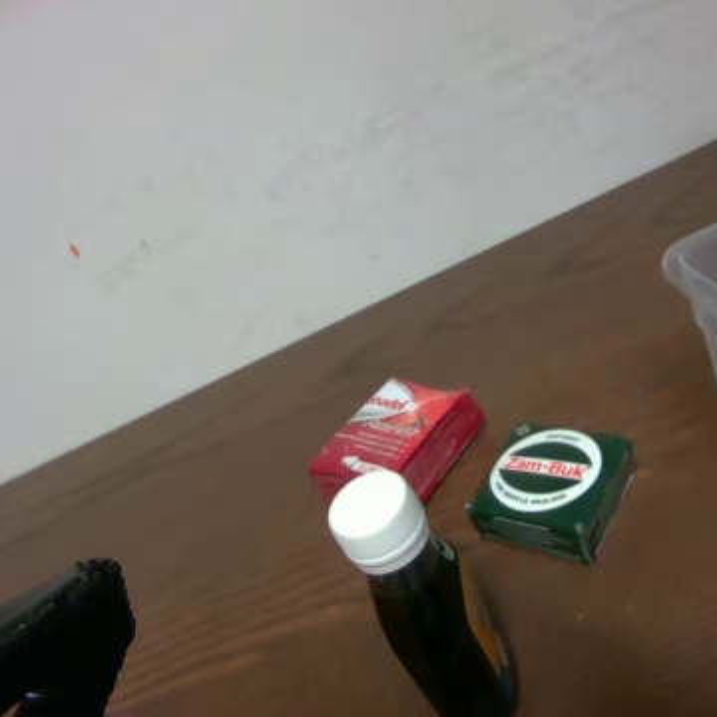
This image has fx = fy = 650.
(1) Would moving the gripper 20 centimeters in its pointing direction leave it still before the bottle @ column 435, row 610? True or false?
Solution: false
